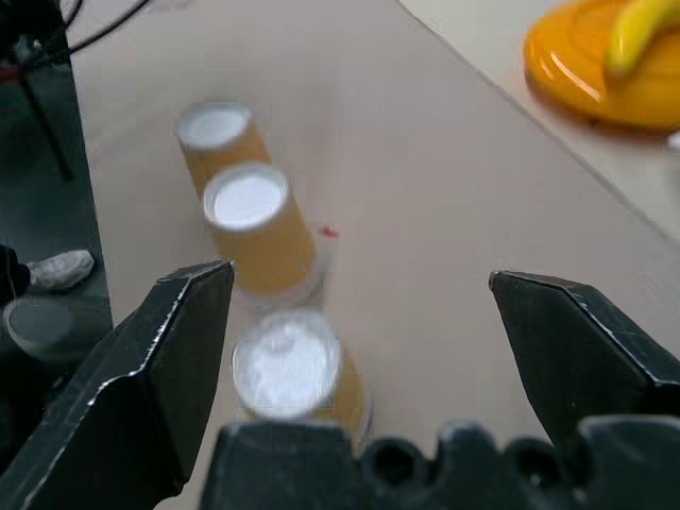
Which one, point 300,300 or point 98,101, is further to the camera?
point 98,101

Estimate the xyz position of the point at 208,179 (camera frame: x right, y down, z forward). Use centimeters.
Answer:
(-9.0, -5.3, 29.7)

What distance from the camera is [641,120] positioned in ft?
1.084

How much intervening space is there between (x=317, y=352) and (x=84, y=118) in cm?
38.7

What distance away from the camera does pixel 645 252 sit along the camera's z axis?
298 millimetres

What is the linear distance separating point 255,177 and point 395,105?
20.9cm

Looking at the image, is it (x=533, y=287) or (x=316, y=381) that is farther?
(x=316, y=381)

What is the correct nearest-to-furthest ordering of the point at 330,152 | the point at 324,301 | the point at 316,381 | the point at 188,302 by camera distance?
the point at 188,302, the point at 316,381, the point at 324,301, the point at 330,152

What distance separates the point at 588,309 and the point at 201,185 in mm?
285

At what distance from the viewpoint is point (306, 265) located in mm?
297

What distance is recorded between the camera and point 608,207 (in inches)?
12.70

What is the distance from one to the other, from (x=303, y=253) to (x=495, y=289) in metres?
0.196

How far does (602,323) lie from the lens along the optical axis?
0.066 m

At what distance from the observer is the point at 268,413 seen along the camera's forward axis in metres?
0.183

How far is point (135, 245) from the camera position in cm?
33.6

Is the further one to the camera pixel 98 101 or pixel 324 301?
pixel 98 101

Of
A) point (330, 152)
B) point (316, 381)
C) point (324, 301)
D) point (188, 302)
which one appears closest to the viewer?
point (188, 302)

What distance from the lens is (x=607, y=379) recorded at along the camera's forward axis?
0.064 metres

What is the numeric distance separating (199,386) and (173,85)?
458 millimetres

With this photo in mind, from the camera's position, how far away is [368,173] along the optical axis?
36.4 cm

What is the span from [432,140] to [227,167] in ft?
0.632

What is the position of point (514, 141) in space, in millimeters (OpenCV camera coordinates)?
(160, -100, 371)

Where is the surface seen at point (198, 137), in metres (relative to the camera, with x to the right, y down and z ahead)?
(-0.093, -0.079, 0.282)
